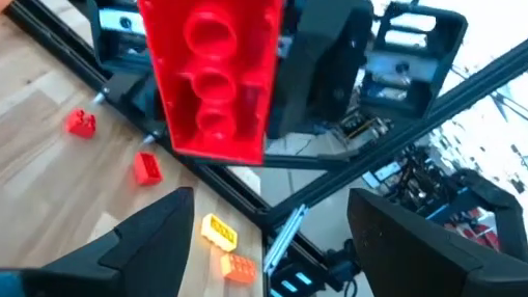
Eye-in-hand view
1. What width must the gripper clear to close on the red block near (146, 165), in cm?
3.7 cm
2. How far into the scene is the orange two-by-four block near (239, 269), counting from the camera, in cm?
54.2 cm
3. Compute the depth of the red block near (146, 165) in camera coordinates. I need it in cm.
51.9 cm
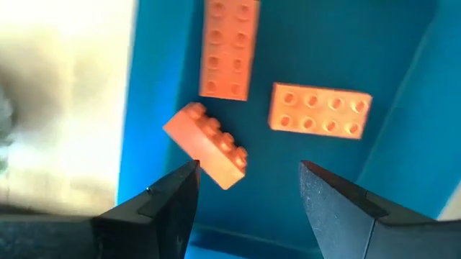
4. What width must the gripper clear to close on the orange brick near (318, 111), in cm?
3.2 cm
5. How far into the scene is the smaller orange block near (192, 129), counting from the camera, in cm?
16.0 cm
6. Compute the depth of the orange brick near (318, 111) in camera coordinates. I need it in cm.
15.9 cm
